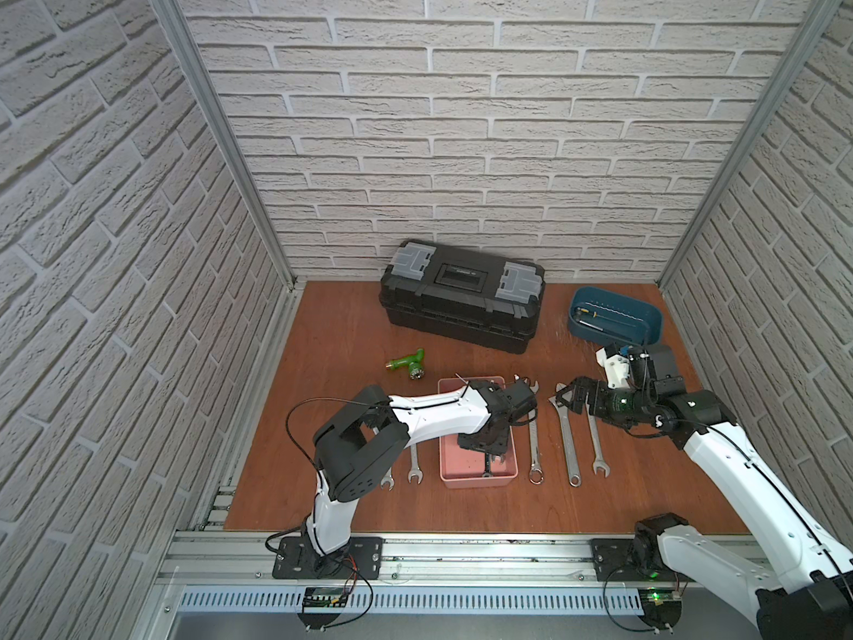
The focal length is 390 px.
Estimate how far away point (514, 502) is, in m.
0.82
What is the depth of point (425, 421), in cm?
53.1
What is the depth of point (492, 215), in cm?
108.9
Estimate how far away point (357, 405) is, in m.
0.51
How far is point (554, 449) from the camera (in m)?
0.90
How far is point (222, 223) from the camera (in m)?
0.92
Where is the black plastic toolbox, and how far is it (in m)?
(429, 289), 0.972 m
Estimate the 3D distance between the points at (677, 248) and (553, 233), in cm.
37.0
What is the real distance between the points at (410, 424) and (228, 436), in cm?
68.6
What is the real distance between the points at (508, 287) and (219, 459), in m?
0.80
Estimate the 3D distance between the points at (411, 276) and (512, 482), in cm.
53.8
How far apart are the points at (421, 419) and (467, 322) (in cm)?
48.0
